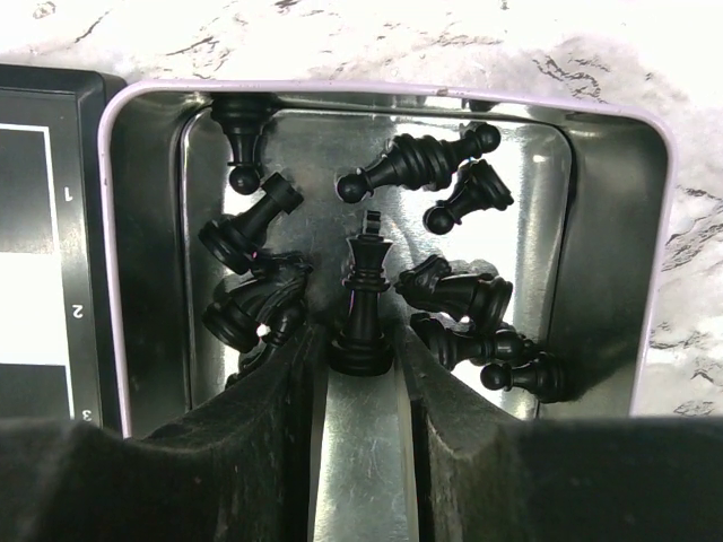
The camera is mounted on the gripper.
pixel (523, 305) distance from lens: 15.3 centimeters
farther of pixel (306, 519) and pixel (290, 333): pixel (290, 333)
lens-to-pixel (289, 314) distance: 14.3 centimeters
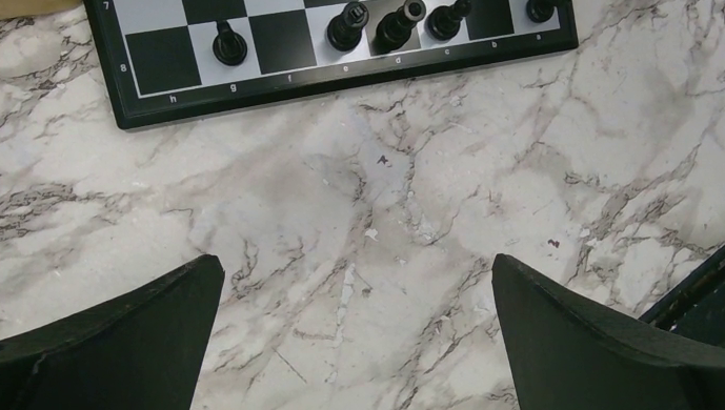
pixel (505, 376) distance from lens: 31.6 centimeters
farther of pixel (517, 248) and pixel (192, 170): pixel (517, 248)
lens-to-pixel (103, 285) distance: 25.9 centimeters
